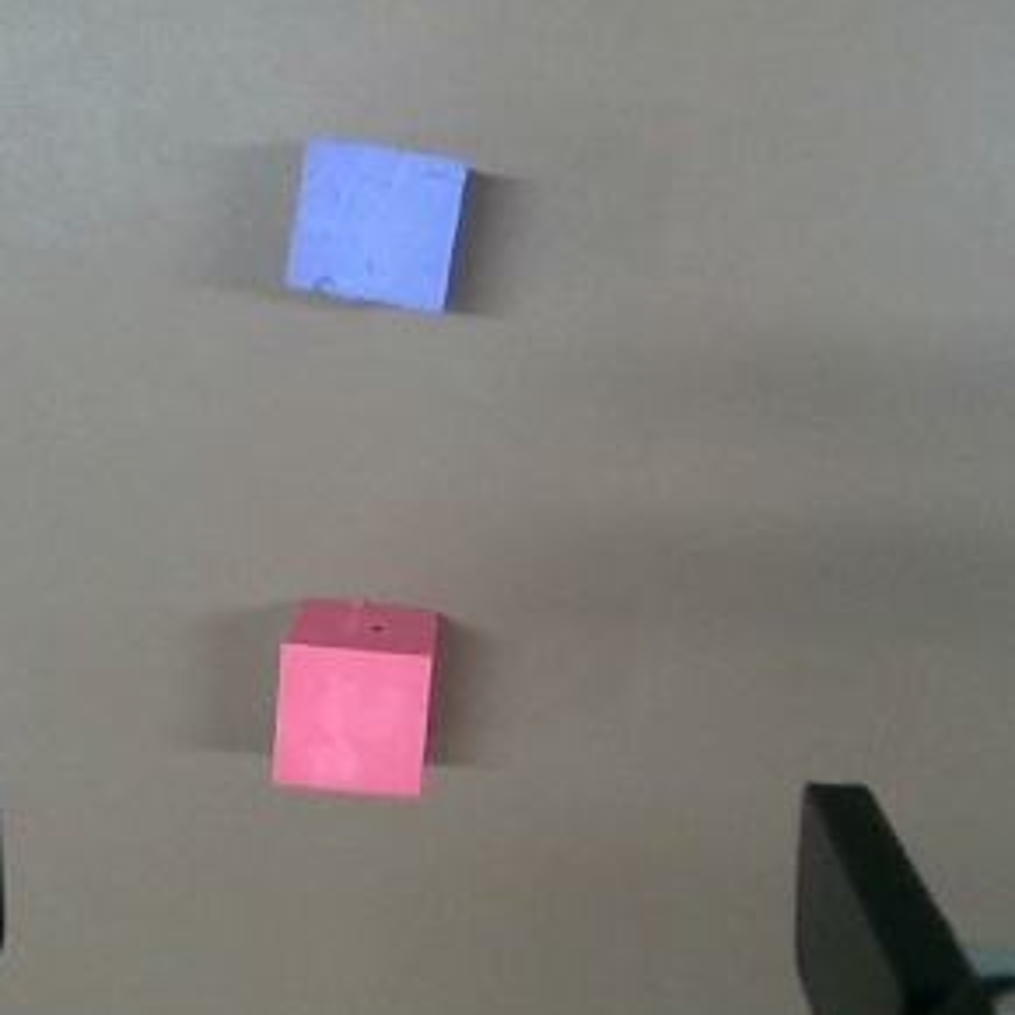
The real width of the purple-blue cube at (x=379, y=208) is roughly 6.0cm.
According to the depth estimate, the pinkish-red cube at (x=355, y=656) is 53.4cm from the camera.
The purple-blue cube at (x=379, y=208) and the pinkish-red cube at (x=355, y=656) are 17.6cm apart.
